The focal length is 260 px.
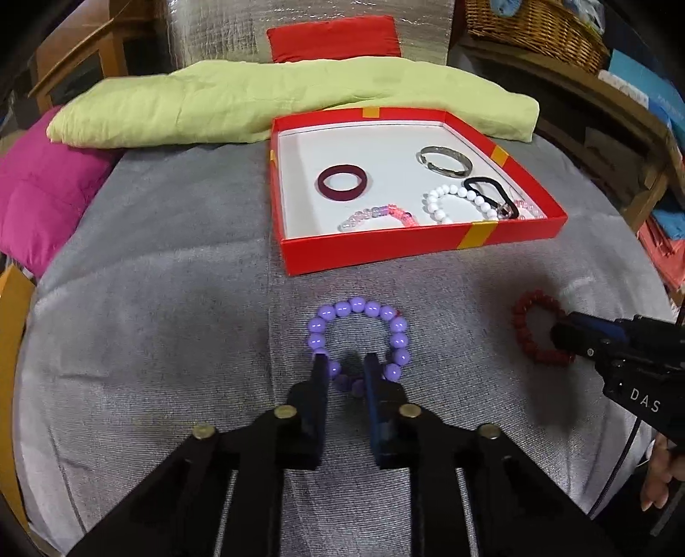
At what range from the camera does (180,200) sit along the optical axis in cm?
23.2

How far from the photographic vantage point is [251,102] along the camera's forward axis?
26.3 cm

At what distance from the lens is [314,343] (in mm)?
141

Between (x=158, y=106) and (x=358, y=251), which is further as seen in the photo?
(x=158, y=106)

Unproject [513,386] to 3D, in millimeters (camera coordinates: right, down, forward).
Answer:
(101, 55, 124)

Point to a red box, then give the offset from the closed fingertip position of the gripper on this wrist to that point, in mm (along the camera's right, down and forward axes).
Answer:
(428, 244), offset (59, -68, 40)

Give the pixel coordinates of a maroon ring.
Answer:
(342, 182)

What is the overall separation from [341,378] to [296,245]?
0.258 ft

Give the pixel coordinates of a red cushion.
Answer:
(334, 38)

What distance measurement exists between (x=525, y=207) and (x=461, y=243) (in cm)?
12.9

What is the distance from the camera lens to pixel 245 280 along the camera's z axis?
0.565 feet

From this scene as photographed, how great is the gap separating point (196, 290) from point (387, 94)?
372mm

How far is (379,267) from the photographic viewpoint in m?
0.175

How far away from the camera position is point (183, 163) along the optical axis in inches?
11.14

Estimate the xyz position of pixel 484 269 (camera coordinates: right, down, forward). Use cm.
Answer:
(10.5, -1.8, 17.3)

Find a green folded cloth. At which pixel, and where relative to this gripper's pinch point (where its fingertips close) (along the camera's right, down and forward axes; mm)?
(278, 102), offset (-84, -290, 145)

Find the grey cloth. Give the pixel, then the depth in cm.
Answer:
[171, 300], 16.1 cm

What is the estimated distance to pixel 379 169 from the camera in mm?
242

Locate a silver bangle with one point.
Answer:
(445, 160)

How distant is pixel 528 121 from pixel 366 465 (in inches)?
22.91

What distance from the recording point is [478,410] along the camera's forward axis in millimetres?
119

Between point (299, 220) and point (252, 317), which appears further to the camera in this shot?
point (299, 220)

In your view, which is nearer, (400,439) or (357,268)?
(400,439)
